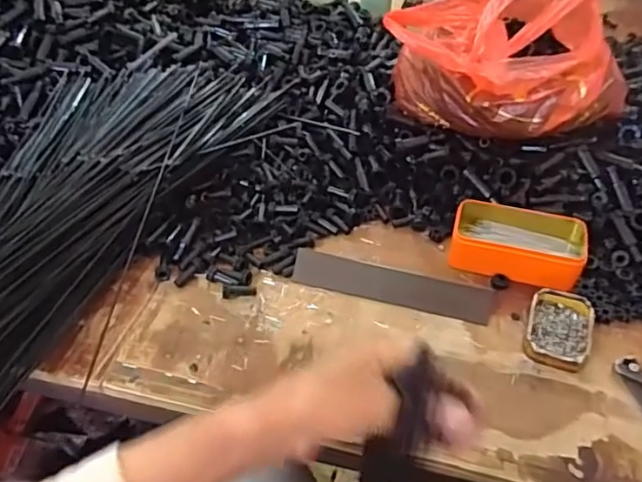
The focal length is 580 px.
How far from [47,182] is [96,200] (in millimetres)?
99

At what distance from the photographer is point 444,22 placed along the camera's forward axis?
2.396 feet

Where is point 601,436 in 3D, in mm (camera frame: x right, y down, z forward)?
(252, 175, 517)

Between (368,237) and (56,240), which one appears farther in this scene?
(368,237)

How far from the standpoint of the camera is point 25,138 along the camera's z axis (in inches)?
30.47

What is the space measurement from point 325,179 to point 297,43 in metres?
0.315

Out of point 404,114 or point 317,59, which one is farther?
point 317,59

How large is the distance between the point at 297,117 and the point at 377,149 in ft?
0.392

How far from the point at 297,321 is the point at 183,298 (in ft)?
0.433

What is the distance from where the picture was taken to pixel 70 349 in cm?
59.3

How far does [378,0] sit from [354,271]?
69.5 cm

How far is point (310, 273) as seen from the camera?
65.4 centimetres

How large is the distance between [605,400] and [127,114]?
0.649 meters

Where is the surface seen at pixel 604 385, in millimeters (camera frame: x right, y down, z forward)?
(275, 141, 559)

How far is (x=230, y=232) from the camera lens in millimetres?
690

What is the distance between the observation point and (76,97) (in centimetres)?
82.3

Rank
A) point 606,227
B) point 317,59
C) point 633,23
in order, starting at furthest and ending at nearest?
point 633,23
point 317,59
point 606,227

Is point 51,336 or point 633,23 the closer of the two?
point 51,336

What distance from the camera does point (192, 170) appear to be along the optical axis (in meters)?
0.706

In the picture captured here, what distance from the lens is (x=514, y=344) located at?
0.591 m

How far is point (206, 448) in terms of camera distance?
0.334 metres

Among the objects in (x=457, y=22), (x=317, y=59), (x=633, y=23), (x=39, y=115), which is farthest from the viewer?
(x=633, y=23)

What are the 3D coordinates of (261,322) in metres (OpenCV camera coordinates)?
(-0.063, 0.086, 0.610)
